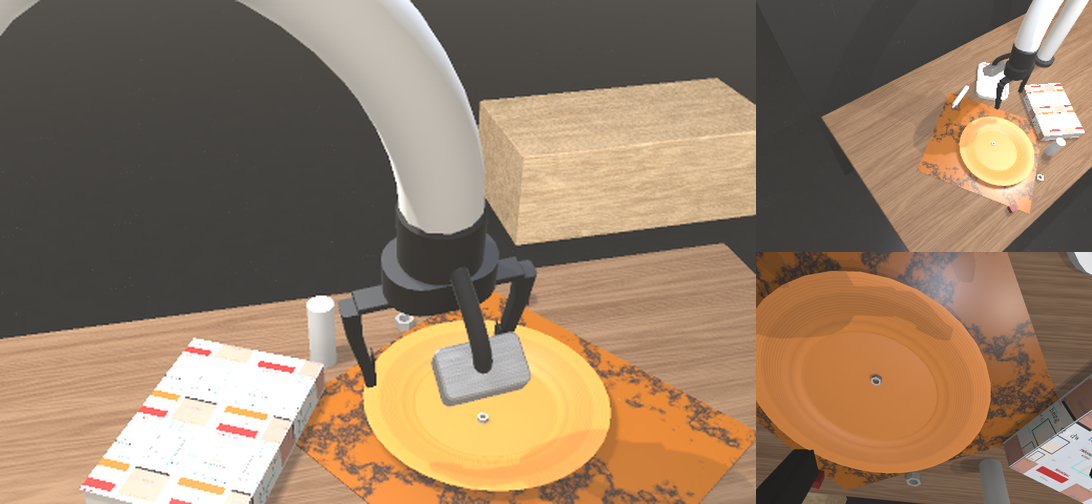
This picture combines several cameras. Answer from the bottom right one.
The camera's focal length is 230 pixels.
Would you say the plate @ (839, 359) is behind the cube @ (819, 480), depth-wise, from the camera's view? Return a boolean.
false
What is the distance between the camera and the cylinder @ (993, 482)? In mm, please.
267 millimetres
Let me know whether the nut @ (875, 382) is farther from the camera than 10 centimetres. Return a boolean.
true
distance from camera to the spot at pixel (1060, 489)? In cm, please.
26.2 centimetres
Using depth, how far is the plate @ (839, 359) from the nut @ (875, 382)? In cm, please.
4.0 centimetres
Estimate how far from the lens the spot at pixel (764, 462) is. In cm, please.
34.2 centimetres
